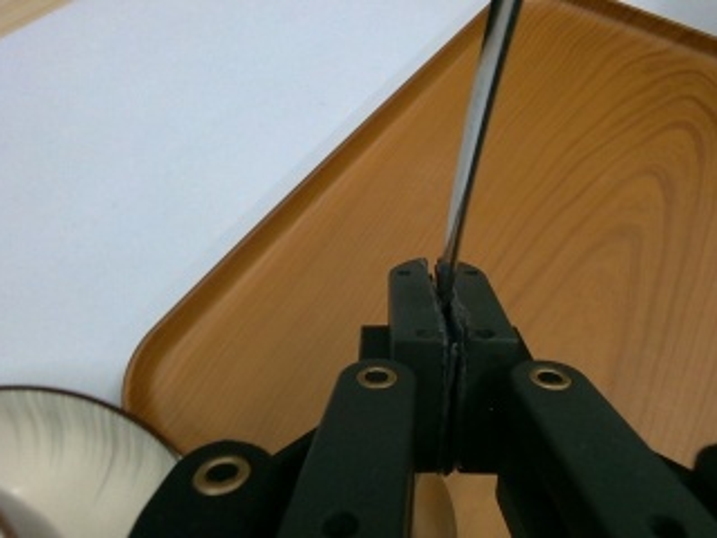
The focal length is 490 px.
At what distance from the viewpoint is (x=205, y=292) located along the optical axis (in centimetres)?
21.7

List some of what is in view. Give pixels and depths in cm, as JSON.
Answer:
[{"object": "saucer", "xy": [39, 438], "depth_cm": 17.5}]

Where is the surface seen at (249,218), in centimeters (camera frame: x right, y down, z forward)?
(-5.4, -2.5, 24.9)

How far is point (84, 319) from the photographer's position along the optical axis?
0.223m

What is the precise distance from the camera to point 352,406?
66mm

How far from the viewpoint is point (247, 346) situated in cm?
20.9

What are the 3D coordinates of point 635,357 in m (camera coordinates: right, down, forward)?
(0.118, 0.038, 0.199)

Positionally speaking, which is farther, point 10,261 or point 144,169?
point 144,169

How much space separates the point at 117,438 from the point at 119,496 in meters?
0.019

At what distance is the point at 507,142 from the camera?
10.50 inches

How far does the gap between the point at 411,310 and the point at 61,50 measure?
337mm

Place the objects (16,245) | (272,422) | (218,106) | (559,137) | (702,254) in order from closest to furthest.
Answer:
(272,422)
(702,254)
(16,245)
(559,137)
(218,106)

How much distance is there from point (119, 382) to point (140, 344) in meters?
0.020

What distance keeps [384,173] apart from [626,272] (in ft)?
0.423

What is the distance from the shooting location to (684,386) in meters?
0.192

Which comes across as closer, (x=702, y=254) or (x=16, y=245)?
(x=702, y=254)

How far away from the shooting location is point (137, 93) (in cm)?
30.0

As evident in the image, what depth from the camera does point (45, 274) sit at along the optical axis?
0.235m
